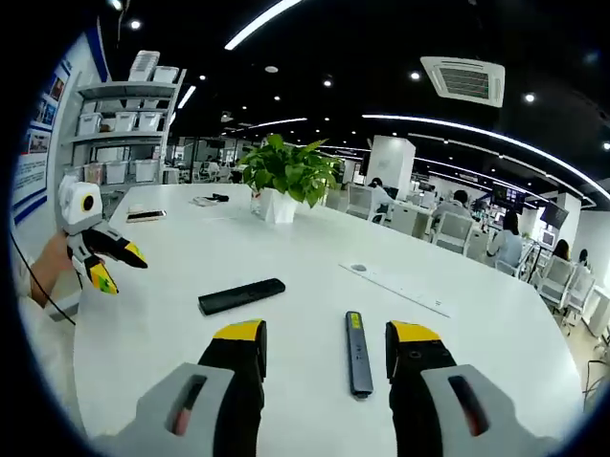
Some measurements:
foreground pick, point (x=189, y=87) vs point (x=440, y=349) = point (x=440, y=349)
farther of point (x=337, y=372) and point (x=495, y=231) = point (x=495, y=231)
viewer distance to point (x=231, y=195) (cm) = 122
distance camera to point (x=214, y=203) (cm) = 93
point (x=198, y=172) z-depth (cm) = 549
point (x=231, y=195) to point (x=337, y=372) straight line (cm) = 120
